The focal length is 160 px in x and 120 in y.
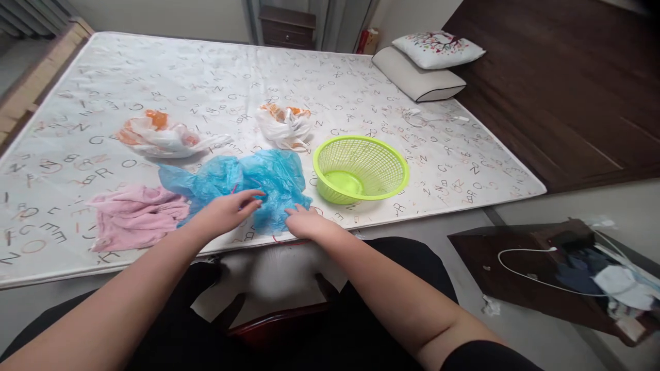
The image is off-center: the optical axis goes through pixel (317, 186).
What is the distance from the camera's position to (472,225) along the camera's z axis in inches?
46.30

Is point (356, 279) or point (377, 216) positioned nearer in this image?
point (356, 279)

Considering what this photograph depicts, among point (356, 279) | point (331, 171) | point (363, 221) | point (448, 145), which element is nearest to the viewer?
point (356, 279)

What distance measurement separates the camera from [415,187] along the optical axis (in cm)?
67.1

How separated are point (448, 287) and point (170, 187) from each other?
711 mm

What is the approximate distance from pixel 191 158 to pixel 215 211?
463mm

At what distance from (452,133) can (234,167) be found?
112.9 cm

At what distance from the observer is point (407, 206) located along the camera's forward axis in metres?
0.614

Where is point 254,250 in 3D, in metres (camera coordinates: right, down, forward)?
(-0.315, 0.428, 0.804)

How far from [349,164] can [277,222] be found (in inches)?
14.09

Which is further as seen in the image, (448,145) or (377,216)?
(448,145)

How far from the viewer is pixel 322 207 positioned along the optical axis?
563mm

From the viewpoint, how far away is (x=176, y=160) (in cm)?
56.4

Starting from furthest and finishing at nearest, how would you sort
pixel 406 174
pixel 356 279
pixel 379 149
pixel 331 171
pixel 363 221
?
pixel 331 171 > pixel 363 221 > pixel 379 149 > pixel 406 174 > pixel 356 279

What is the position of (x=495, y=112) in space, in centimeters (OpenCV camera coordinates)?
(101.6, -55.8, 91.0)

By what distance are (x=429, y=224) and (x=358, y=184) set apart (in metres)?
0.803

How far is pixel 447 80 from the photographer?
916 mm

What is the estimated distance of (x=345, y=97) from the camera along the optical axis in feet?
2.904

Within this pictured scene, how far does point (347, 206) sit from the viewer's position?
576 mm

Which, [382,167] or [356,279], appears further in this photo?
[382,167]

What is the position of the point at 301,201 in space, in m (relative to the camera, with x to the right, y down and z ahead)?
(-0.050, 0.064, 0.514)

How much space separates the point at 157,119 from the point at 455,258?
1.616 m

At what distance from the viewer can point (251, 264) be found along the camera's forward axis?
2.552 feet
